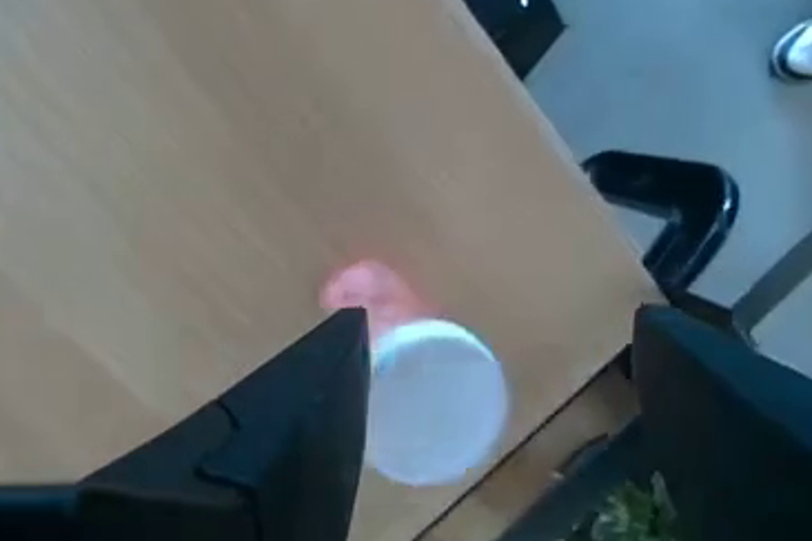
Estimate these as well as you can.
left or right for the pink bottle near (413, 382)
Left
